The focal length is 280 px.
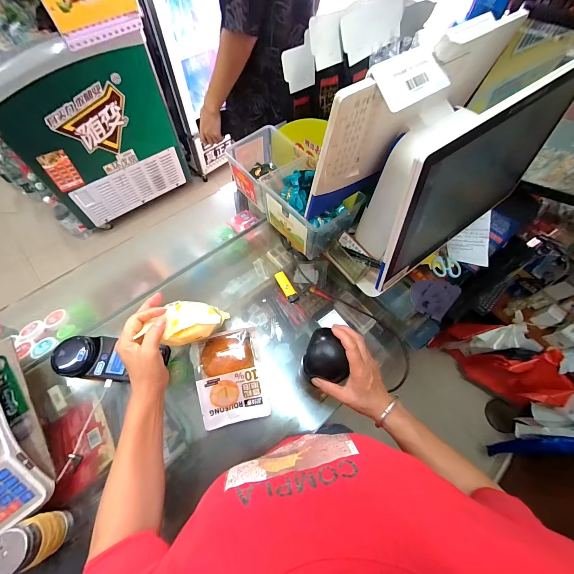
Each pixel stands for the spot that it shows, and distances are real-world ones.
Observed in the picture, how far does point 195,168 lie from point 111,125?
588mm

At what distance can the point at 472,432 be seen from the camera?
4.233ft

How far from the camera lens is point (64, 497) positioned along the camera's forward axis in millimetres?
468

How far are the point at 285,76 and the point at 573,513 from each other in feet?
5.010

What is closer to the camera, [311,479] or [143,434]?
[311,479]

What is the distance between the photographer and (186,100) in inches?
57.72

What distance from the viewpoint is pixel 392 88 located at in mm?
329

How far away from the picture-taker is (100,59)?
111.9 centimetres

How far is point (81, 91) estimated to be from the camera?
114.7 cm

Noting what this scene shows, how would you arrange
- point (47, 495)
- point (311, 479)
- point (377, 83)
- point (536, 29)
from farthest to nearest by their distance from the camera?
point (536, 29)
point (47, 495)
point (377, 83)
point (311, 479)

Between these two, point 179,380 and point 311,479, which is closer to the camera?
point 311,479

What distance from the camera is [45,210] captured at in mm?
1663

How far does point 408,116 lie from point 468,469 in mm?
513

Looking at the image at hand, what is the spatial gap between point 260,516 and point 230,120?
3.597ft

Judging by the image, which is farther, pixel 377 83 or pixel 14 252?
pixel 14 252

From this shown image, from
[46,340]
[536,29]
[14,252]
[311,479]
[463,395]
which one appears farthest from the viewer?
[14,252]

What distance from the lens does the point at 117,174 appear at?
4.886 feet

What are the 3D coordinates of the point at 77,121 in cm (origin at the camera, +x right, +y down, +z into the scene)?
(-91.6, -72.4, 120.8)

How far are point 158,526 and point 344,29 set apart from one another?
0.830 meters

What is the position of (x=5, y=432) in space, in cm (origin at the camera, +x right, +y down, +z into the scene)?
(-42.3, 21.9, 41.4)

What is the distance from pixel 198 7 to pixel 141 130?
0.689 metres

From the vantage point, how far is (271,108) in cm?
87.2

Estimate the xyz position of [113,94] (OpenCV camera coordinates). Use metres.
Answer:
(-0.771, -0.855, 1.224)
